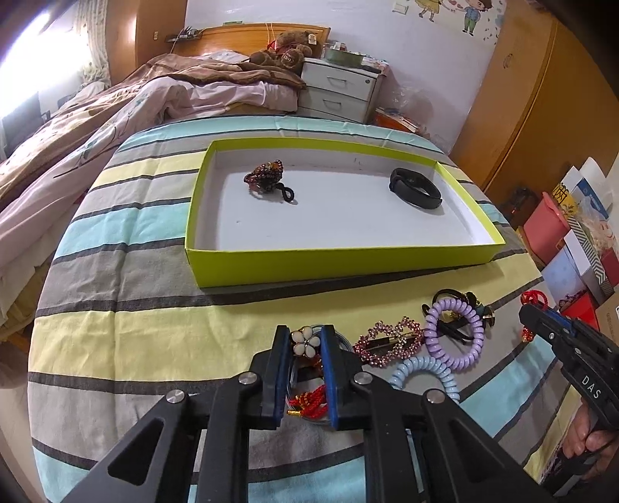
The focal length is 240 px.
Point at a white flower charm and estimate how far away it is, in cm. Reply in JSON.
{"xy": [304, 337], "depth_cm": 11.3}
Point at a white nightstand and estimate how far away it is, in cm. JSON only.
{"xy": [338, 93], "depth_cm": 97.1}
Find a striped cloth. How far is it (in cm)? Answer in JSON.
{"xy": [125, 329], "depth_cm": 10.9}
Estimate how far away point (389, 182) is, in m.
0.249
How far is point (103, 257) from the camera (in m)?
0.129
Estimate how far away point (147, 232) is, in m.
0.153
